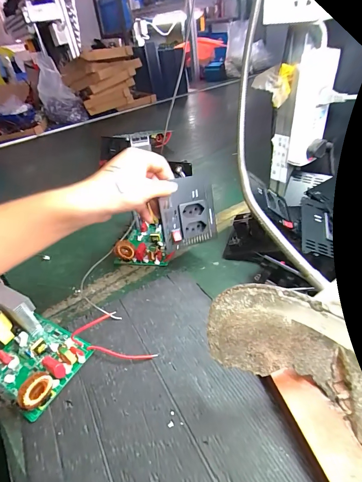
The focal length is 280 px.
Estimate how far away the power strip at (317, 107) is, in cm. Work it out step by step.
Edge pixels: (321, 47), (300, 167)
Actual span ≈ 19.2 cm
Span in pixels = √((321 − 300)² + (167 − 47)²) = 122 px
Distance = focal length × actual span / span in pixels = 280 × 19.2 / 122 = 44.1 cm
